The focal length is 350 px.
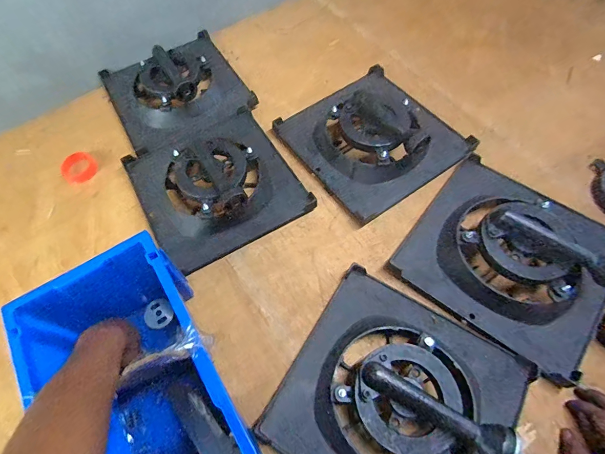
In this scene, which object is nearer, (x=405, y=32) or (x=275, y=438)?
(x=275, y=438)

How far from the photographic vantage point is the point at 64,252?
2.072ft

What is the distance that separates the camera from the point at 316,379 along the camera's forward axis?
0.54 meters

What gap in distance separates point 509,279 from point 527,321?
0.07m

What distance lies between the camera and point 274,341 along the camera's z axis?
56.6 cm

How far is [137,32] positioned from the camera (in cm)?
79.8

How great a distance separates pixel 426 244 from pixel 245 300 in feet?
1.09

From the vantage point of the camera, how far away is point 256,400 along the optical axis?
523 millimetres

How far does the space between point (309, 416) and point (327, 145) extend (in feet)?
1.61

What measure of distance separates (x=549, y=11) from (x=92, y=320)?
130.2 centimetres

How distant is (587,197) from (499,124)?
0.710 ft

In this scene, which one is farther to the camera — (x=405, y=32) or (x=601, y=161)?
(x=405, y=32)

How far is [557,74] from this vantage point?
850 mm

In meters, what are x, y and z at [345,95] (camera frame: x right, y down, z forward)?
(0.083, -0.271, 0.734)

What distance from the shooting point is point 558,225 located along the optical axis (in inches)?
23.58

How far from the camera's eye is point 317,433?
0.51 meters

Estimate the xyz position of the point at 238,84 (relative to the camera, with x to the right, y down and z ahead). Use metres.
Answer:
(-0.155, -0.336, 0.817)

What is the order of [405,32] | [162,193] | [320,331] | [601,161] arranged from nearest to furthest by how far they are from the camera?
[320,331] < [162,193] < [601,161] < [405,32]

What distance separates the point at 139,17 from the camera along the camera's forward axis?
0.78 m

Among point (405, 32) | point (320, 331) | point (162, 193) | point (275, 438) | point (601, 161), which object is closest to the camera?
point (275, 438)

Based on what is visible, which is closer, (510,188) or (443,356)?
(443,356)

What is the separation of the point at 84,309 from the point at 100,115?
55.6cm

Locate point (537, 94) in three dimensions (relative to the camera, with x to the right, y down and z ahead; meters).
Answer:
(0.510, -0.292, 0.827)
